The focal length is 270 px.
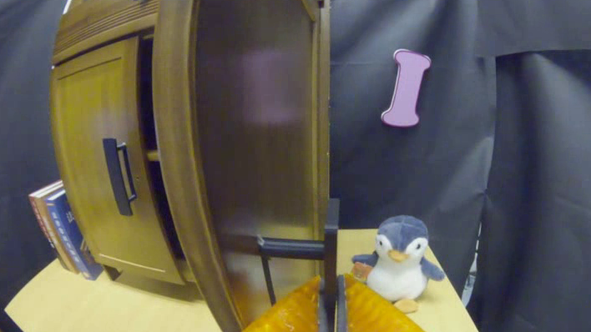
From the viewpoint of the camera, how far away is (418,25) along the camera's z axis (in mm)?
731

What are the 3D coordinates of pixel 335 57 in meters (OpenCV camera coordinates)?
(0.120, -0.405, 0.797)

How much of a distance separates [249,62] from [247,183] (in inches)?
2.86

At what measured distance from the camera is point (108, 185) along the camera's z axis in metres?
0.40

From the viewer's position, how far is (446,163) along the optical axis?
847 millimetres

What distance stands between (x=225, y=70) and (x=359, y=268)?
53.3 cm

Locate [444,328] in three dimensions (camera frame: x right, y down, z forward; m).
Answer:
(0.277, 0.360, 0.364)

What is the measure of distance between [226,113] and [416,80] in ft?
2.80

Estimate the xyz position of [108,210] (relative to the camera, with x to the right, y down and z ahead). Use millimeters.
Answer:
(-368, 92, 418)

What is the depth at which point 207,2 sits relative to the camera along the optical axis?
0.08 m

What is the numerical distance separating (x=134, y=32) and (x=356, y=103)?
2.283 ft

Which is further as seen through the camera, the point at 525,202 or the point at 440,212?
the point at 440,212

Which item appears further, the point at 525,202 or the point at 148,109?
the point at 525,202

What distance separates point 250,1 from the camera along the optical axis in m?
0.11

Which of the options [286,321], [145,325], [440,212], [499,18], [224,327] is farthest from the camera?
[440,212]

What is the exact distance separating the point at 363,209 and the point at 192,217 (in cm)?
90.4

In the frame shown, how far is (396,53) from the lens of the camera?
0.77 meters

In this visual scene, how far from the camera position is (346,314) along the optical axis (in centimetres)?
9.3

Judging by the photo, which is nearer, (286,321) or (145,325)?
(286,321)

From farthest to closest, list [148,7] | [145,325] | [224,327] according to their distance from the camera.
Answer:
[145,325]
[148,7]
[224,327]

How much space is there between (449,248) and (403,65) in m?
0.81

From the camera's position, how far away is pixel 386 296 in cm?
46.0

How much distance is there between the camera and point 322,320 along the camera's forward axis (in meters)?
0.09
